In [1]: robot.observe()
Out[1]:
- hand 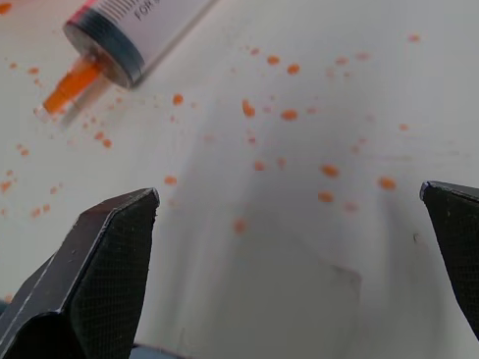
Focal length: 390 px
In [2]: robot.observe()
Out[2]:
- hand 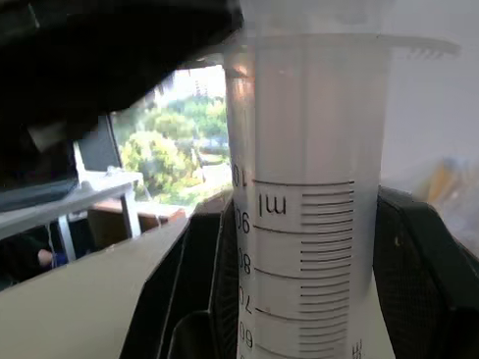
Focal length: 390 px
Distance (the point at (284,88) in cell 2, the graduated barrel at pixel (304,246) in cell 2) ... 3.3 centimetres
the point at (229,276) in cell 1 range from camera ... 14.2 centimetres
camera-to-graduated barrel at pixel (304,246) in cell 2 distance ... 8.1 centimetres
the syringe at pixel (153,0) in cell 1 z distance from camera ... 17.6 centimetres
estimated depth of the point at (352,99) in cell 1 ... 16.2 centimetres
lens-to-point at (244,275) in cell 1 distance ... 14.1 centimetres
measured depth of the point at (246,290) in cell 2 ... 9.1 centimetres
